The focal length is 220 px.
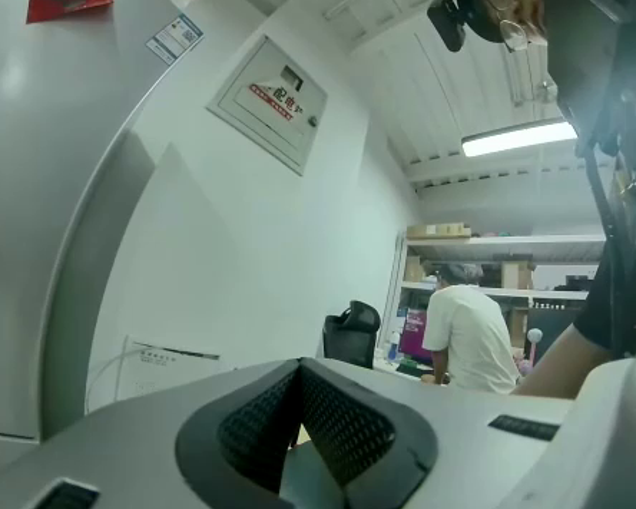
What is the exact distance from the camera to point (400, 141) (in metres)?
2.14

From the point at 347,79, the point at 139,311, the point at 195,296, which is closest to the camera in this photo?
the point at 139,311

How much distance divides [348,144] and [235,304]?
1062mm

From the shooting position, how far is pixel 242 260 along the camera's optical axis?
28.87 inches

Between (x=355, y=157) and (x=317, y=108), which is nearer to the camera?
(x=317, y=108)

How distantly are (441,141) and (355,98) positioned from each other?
1.28m

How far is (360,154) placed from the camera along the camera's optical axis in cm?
127.3

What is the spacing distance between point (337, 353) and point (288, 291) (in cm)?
46.7

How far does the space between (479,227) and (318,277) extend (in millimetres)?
2616

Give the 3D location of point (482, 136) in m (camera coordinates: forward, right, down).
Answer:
(1.322, 1.270, -0.886)

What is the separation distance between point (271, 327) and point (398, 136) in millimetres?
2260

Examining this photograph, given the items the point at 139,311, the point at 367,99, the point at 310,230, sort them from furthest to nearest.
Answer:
the point at 367,99 → the point at 310,230 → the point at 139,311

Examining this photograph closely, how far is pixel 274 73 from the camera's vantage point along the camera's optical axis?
2.585 ft

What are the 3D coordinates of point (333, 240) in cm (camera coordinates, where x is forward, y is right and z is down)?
(108.3, 7.6, -7.2)

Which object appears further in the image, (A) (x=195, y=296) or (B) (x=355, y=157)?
(B) (x=355, y=157)

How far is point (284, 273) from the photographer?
869 mm

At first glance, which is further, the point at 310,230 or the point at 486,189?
the point at 486,189

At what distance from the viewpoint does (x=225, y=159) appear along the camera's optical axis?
67.2 cm

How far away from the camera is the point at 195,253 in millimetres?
614

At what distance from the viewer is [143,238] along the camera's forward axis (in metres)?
0.50

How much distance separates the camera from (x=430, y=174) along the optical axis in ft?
7.47

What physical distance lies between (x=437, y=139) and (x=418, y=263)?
1319 millimetres

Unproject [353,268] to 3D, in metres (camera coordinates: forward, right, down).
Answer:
(1.560, 0.255, 0.105)
